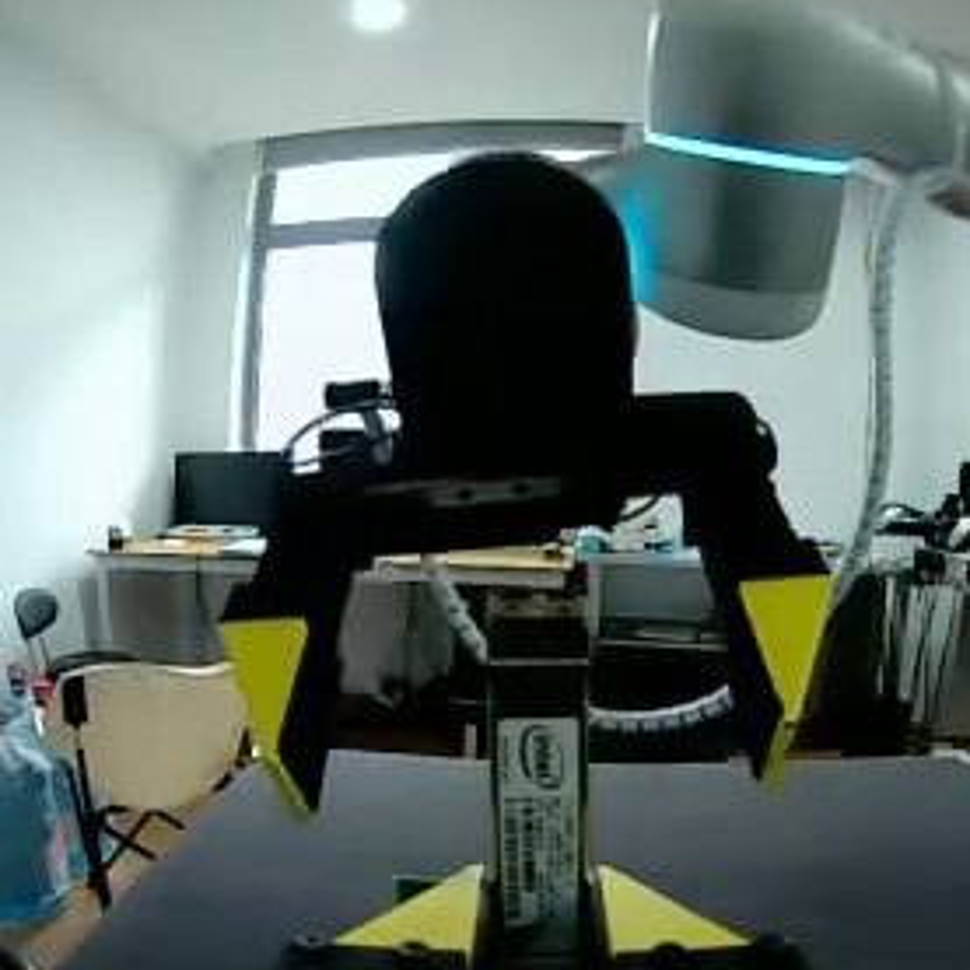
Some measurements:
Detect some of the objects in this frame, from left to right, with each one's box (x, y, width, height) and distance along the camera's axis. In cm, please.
black chair: [14, 588, 126, 91]; 193.2 cm
beige chair: [46, 662, 203, 245]; 124.5 cm
black computer monitor: [172, 452, 108, 77]; 297.3 cm

